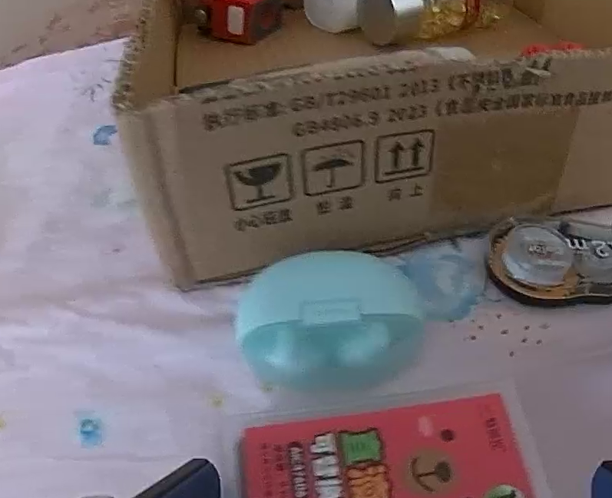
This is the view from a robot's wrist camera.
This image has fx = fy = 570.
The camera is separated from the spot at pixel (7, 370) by 0.185 meters.
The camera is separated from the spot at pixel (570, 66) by 0.171 meters.
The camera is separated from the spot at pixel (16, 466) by 0.159 meters.
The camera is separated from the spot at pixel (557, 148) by 0.195 meters.
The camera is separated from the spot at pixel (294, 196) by 0.187 meters.
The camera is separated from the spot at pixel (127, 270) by 0.216 meters.
